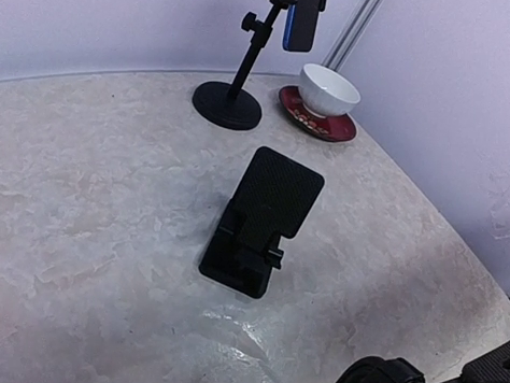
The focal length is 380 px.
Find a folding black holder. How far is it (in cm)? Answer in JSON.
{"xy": [278, 192], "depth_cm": 34.3}
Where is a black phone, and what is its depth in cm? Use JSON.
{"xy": [301, 22], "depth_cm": 42.5}
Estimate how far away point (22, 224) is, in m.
0.30
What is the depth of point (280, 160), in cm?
33.3
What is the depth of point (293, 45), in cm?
43.9
